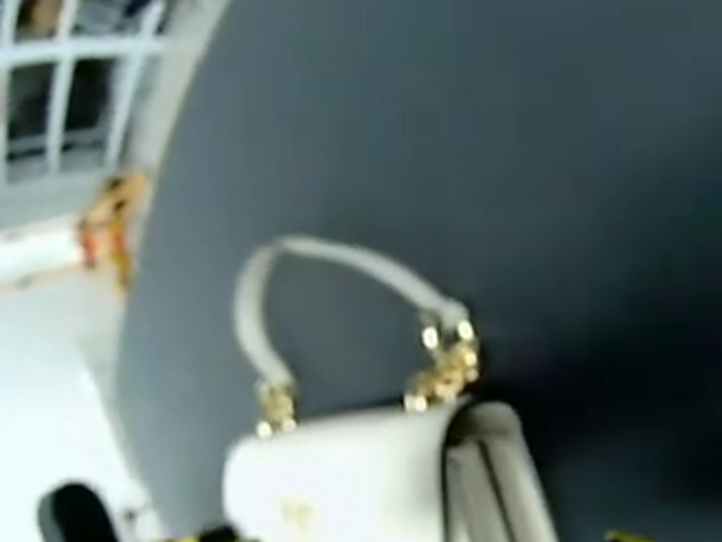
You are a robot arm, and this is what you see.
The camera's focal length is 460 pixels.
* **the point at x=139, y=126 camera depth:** 3.02 meters
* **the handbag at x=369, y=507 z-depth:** 0.16 meters
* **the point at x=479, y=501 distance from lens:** 0.15 meters
